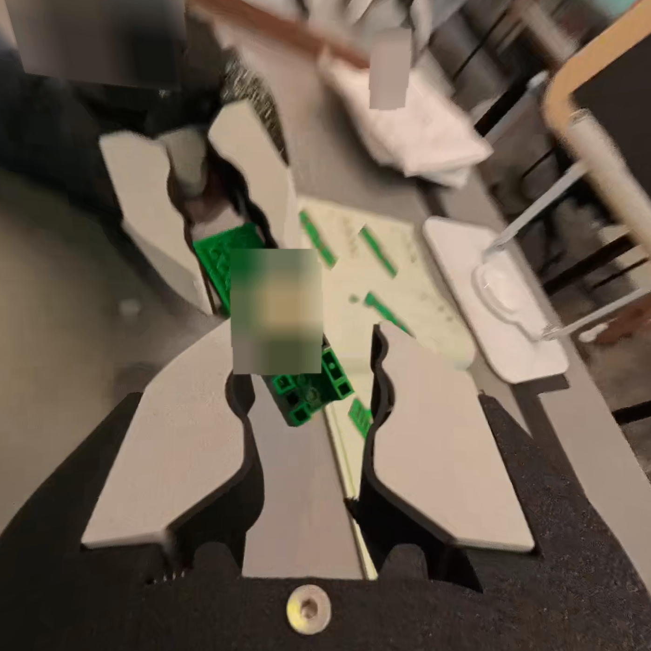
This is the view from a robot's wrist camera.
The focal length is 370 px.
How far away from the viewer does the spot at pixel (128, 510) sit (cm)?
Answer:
6 cm, roughly.
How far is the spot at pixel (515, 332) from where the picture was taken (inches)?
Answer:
Close to 18 in.
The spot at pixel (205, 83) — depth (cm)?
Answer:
The depth is 19 cm.
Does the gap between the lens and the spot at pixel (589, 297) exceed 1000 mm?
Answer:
yes
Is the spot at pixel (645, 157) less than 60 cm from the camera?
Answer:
yes
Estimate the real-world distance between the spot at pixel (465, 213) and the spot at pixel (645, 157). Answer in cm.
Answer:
It comes to 22 cm.
